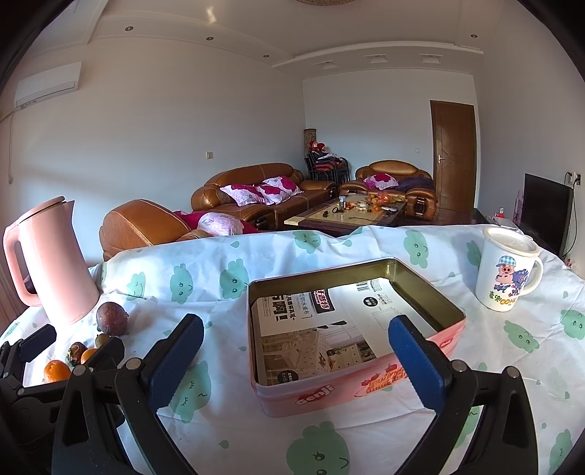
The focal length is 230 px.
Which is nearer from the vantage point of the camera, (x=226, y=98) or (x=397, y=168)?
(x=226, y=98)

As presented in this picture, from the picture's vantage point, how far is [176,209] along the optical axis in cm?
235.1

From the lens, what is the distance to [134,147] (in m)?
1.714

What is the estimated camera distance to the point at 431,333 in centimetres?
20.2

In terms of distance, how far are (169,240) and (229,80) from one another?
2.856m

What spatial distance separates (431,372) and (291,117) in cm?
464.7

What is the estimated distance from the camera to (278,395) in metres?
0.132

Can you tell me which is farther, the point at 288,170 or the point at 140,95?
the point at 288,170

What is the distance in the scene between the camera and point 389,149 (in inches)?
145.51

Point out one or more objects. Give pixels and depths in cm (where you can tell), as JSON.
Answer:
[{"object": "white cartoon mug", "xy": [506, 270]}, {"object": "pink tin", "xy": [365, 387], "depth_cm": 15.0}]

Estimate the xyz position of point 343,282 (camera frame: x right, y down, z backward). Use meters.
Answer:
(0.065, 0.041, -0.293)

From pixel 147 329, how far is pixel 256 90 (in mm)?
3915

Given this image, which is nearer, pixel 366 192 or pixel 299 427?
pixel 299 427

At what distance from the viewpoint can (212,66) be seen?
85.65 inches

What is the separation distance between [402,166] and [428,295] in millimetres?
3933

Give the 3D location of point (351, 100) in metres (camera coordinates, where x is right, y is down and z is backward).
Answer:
(1.127, -3.012, -3.636)

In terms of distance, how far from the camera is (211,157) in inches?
103.68

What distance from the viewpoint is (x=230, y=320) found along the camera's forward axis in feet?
0.842
